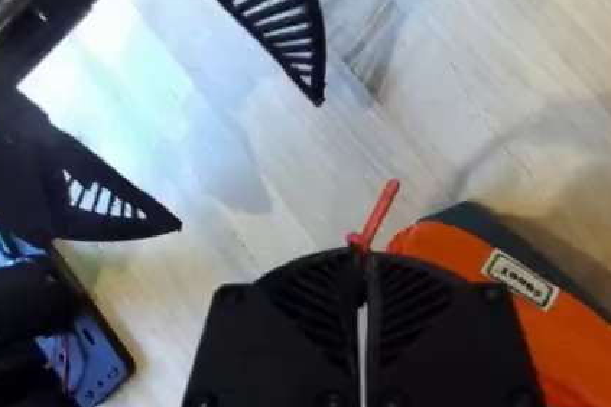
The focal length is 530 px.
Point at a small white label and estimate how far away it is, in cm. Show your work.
Location: (503, 267)
Opposite edges: (487, 259), (555, 299)
Apparent size = √((555 - 487)² + (299 - 259)²) = 79 px
Real size ≈ 3.8 cm
Distance from the camera = focal length × real size / apparent size = 530 × 3.8 / 79 = 25.5 cm
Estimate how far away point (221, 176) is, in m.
0.370
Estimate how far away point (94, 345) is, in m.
0.429
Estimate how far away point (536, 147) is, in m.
0.291
